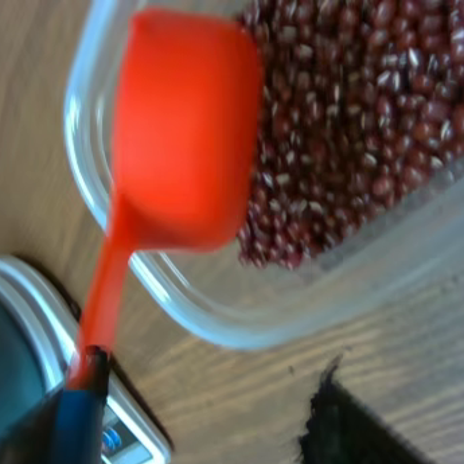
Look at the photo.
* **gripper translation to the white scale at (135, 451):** Left: 2.2 in, down: 8.2 in and forward: 6.2 in.
